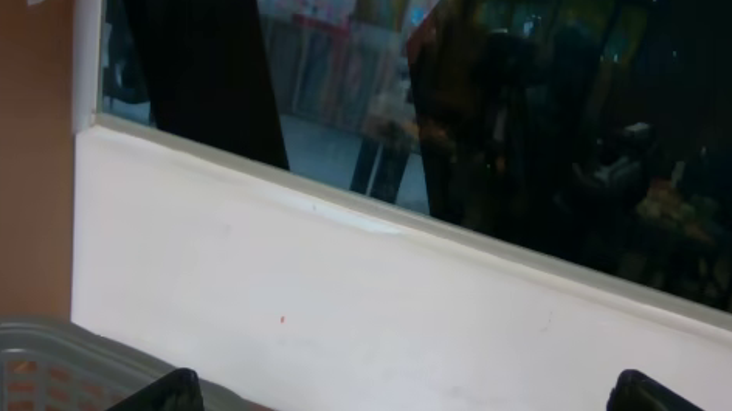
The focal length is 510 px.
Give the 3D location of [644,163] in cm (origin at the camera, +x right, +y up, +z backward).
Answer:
(35.1, 5.3, -61.1)

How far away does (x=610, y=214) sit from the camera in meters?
0.640

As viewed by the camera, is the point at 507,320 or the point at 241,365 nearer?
the point at 507,320

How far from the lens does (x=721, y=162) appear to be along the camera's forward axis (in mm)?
589

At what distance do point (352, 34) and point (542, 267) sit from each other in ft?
1.277

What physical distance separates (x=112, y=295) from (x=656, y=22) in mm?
847

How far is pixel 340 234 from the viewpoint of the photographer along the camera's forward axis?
692 mm

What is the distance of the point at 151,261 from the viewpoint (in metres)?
0.771

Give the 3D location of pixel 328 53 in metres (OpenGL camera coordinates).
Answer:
(-0.048, 0.196, -0.660)

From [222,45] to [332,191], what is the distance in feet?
0.792

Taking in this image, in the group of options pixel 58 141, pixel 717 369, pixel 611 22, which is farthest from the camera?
pixel 58 141

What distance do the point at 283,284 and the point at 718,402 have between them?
2.042 ft

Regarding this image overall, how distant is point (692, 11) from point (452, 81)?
0.284 metres

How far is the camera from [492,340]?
0.686 meters

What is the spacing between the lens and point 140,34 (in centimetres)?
70.9

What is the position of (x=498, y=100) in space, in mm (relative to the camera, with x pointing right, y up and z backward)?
(168, 133, -630)

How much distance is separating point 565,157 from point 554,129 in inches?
1.54

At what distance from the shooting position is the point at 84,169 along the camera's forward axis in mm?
744

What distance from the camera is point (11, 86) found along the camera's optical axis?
0.608 metres

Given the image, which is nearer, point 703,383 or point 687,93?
point 687,93

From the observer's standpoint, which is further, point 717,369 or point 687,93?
point 717,369

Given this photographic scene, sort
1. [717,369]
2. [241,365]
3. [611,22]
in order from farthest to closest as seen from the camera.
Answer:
[241,365] > [717,369] > [611,22]

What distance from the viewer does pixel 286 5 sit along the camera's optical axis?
0.654 m
